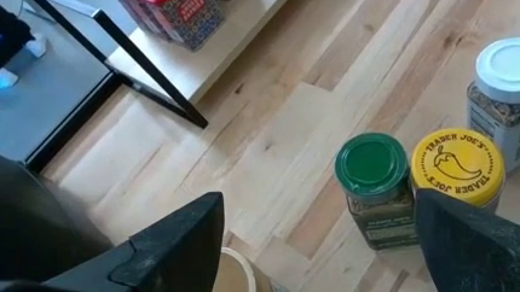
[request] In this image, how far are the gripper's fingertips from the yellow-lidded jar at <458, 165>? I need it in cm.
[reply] 14.1cm.
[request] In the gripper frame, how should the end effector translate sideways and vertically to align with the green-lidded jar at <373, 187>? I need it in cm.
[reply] 4.6cm right, 5.1cm down.
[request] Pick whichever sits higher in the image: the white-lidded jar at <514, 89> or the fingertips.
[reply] The white-lidded jar at <514, 89>.
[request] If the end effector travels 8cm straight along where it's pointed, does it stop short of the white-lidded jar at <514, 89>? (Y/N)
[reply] Y.
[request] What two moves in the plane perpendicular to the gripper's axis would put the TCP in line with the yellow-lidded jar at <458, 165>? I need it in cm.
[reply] 9.0cm right, 3.3cm down.
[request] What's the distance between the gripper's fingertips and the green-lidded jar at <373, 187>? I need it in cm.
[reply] 13.1cm.
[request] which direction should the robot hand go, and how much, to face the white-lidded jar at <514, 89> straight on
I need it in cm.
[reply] 13.1cm right, 0.4cm up.
